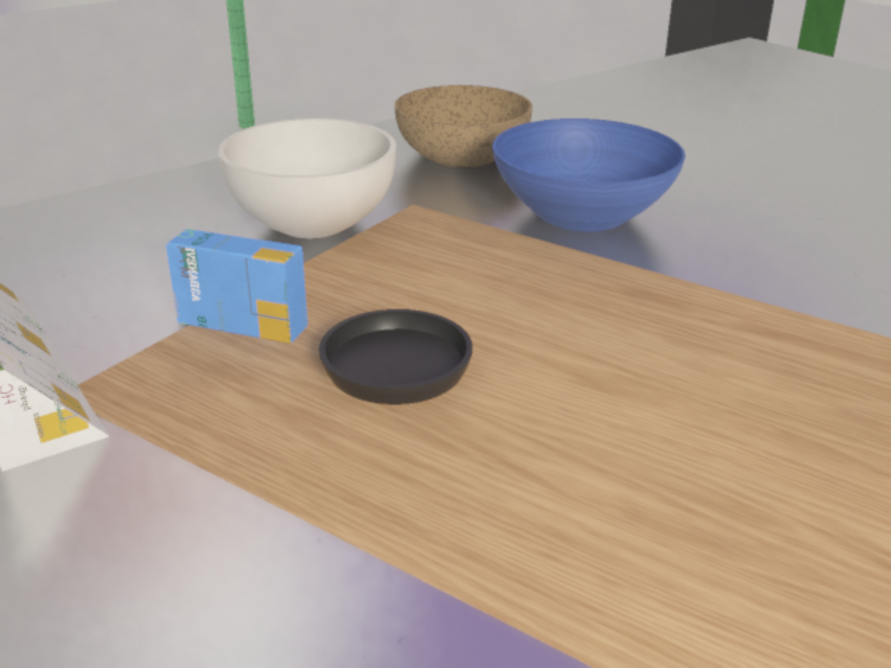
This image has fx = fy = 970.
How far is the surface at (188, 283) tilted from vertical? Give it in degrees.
about 0 deg
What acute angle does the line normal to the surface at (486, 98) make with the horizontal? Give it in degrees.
about 7 deg
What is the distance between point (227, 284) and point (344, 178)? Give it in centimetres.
about 8.8 centimetres
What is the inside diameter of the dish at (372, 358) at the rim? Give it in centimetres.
about 5.6 centimetres
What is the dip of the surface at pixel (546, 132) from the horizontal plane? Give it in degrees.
about 72 deg
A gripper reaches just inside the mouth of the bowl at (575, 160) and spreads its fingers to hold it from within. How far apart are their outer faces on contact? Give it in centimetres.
about 9.6 centimetres
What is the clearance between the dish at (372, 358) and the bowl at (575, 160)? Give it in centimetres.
about 10.4 centimetres
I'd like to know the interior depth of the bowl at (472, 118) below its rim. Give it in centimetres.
about 2.9 centimetres
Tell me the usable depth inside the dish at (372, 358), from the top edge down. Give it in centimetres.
about 0.7 centimetres
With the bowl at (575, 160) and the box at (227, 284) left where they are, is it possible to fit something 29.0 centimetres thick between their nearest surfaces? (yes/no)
no
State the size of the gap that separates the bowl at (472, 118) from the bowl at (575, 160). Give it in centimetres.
about 2.2 centimetres
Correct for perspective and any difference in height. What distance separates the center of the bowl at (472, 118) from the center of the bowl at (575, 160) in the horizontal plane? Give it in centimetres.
about 11.3 centimetres
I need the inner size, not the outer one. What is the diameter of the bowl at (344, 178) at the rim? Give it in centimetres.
about 8.2 centimetres
